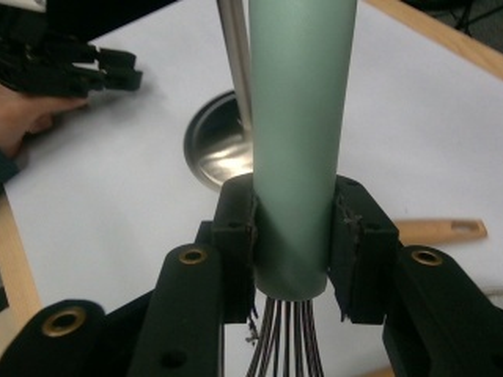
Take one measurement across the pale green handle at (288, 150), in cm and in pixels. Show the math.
Real size: about 2.1 cm
Edge pixels: (253, 150), (337, 150)
Apparent size = 337 - 253 = 84 px
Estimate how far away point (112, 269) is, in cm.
29.8
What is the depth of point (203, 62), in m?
0.430
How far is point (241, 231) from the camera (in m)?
0.076
